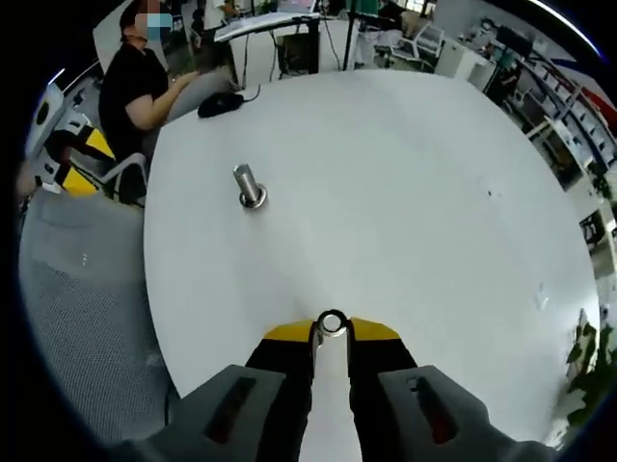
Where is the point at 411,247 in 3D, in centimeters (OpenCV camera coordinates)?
(11.2, 2.3, 24.2)

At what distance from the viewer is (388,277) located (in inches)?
8.90

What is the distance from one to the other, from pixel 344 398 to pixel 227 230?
25.2 centimetres

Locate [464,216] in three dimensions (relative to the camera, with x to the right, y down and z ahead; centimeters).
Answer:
(22.2, -2.2, 26.5)

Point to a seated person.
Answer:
(145, 82)

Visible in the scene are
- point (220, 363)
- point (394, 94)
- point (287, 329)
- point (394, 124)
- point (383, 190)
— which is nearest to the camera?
point (287, 329)

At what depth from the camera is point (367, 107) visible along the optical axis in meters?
0.367

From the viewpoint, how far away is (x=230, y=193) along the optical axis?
0.269m

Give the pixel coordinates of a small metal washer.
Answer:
(332, 322)

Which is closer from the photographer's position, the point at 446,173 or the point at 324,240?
the point at 324,240

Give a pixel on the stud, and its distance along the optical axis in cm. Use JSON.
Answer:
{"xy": [249, 185], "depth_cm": 21.8}

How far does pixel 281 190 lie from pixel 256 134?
141 millimetres

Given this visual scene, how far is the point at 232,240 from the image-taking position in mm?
240

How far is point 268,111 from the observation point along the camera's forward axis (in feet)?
1.160

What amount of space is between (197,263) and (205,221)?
60 mm

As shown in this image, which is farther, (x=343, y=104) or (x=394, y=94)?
(x=394, y=94)

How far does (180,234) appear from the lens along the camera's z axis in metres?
0.240

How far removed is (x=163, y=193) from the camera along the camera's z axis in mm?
269

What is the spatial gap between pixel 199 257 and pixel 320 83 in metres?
0.467

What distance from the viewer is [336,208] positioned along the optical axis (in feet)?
0.859
